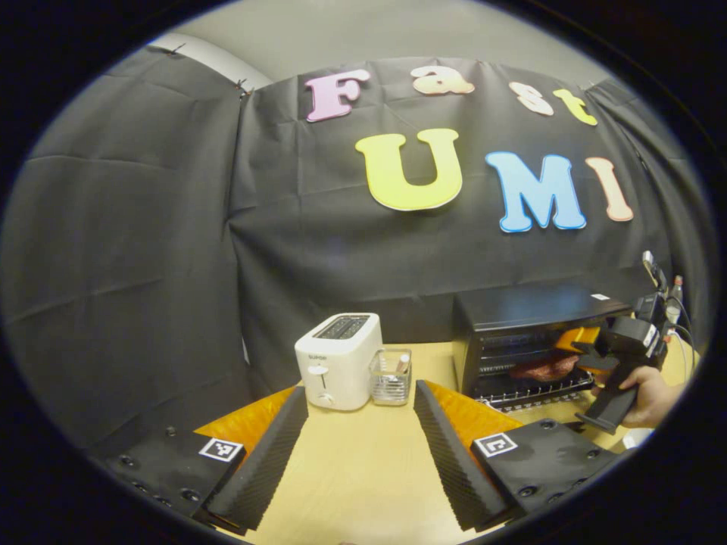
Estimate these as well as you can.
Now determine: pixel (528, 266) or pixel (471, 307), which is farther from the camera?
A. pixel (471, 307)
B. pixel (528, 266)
B
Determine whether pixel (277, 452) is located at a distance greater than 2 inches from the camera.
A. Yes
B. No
A
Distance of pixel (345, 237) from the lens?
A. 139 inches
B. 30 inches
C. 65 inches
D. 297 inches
B
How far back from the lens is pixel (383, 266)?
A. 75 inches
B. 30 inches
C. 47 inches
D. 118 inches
B
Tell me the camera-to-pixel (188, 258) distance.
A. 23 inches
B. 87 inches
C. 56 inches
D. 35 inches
A
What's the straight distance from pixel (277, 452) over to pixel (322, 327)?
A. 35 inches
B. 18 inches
B
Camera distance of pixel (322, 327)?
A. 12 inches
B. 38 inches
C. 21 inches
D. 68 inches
C
